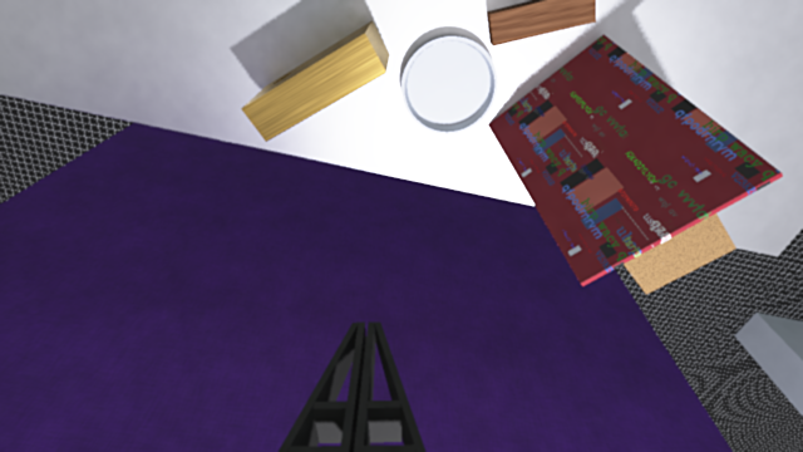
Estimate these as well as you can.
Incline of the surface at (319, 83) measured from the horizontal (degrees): 0
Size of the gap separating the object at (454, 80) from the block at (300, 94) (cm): 2
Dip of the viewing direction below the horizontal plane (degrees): 57
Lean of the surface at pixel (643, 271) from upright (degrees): 90
